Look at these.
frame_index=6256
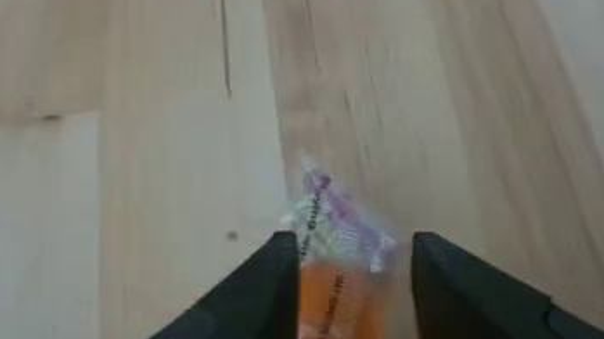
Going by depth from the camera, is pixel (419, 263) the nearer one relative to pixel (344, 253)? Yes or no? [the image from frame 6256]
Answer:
yes
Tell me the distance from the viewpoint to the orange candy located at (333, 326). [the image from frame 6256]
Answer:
4.7in
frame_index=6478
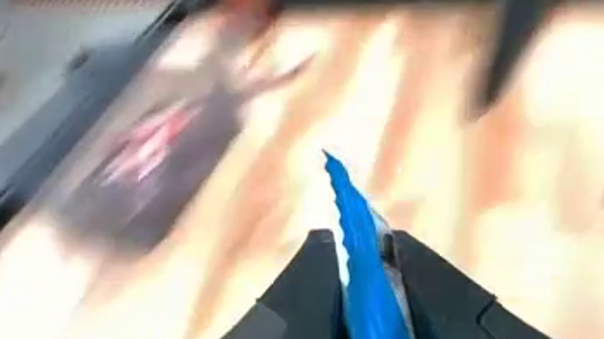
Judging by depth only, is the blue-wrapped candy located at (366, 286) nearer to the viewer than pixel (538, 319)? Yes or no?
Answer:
yes
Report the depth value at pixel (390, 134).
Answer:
18.6in
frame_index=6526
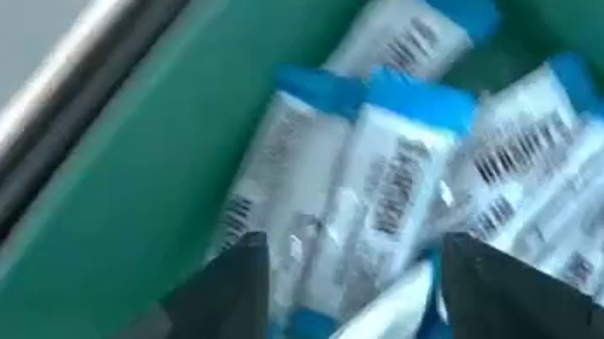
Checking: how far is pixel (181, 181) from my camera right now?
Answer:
7.0in
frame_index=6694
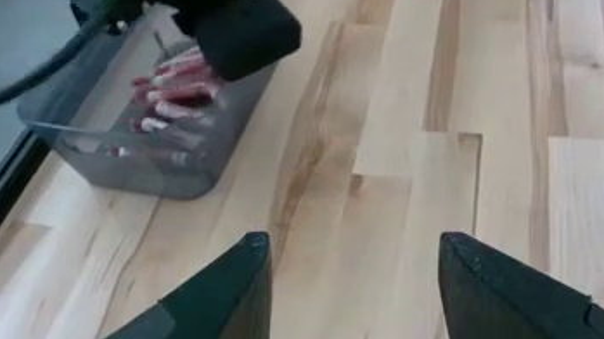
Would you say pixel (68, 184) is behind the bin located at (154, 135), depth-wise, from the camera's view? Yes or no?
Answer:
yes
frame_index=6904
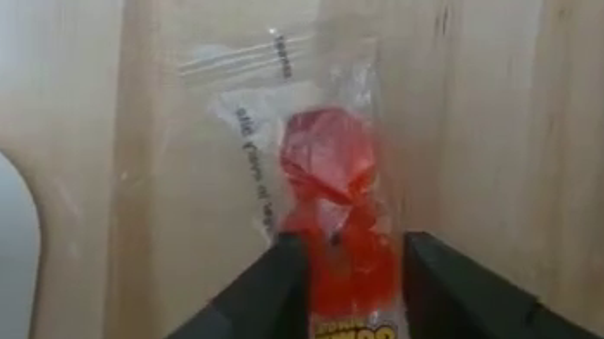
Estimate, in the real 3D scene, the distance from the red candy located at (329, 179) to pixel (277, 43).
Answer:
1.3in
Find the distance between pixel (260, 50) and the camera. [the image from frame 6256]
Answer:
5.8in
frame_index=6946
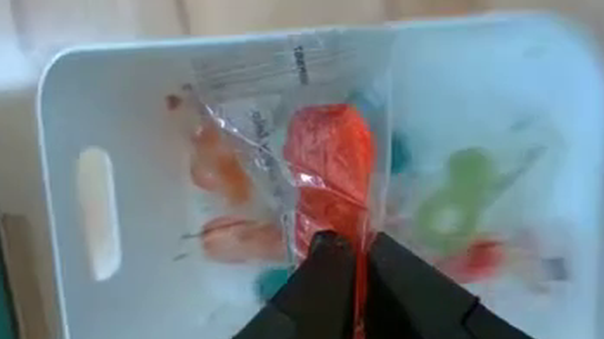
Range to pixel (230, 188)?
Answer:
10.6in
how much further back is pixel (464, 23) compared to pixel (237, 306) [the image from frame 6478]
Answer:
7.1in
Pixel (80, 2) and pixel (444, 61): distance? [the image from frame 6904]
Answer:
3.3in
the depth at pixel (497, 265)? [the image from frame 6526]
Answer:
3.5in
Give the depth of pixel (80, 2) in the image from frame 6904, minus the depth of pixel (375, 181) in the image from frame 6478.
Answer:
-12.1in
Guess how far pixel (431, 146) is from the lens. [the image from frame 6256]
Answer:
5.4in
